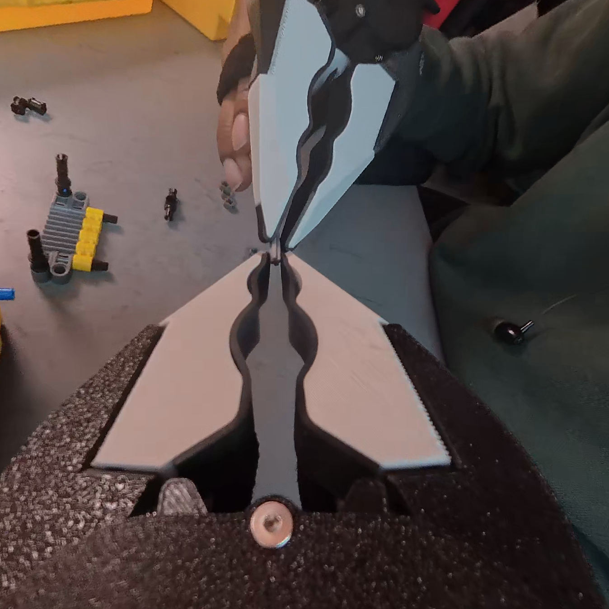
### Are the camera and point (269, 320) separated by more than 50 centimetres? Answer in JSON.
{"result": false}

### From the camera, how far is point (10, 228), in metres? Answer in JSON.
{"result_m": 0.169}

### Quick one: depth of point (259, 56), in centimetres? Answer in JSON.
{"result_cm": 14.1}

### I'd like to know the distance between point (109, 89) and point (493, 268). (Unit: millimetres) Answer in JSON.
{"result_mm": 300}

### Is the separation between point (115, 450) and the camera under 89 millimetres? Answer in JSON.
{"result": true}

